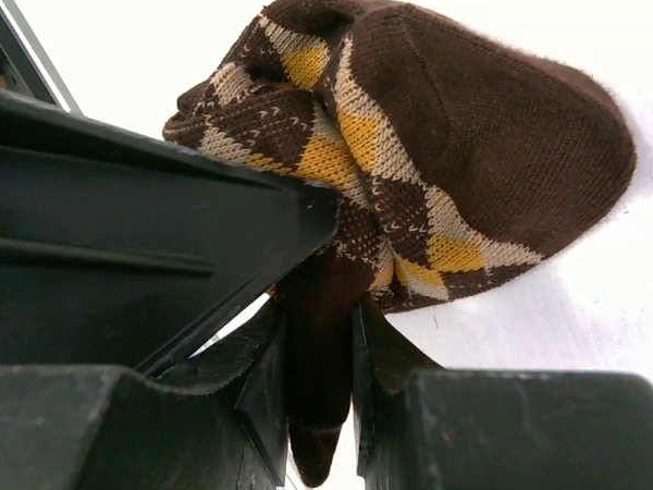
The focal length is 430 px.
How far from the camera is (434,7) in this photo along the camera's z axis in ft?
0.314

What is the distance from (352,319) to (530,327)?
0.053 m

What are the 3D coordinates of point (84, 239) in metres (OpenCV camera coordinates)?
(-0.042, -0.001, 0.074)

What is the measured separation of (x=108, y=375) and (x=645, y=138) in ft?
0.322

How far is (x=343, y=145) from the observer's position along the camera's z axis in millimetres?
108

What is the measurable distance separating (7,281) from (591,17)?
0.112 meters

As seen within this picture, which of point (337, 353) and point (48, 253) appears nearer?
point (48, 253)

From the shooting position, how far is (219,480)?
64 millimetres

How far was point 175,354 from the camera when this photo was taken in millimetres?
81

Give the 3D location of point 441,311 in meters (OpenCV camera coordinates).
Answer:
(0.039, 0.023, 0.144)

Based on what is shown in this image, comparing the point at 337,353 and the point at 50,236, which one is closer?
the point at 50,236

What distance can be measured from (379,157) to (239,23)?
7.5 cm

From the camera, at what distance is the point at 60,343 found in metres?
0.072

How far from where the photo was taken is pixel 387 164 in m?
0.103

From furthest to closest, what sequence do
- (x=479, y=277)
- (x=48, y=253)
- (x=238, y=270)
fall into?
(x=479, y=277) → (x=238, y=270) → (x=48, y=253)

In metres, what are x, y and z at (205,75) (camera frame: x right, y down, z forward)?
(-0.047, -0.065, 0.165)

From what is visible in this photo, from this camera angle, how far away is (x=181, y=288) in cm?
8.3

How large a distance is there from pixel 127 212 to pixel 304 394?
6.5 cm

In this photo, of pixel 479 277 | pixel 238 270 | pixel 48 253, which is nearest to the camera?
pixel 48 253

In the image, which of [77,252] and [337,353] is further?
[337,353]

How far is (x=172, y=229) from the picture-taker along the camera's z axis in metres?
0.082

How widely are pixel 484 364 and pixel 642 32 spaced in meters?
0.104

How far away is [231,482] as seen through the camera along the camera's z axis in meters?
0.069
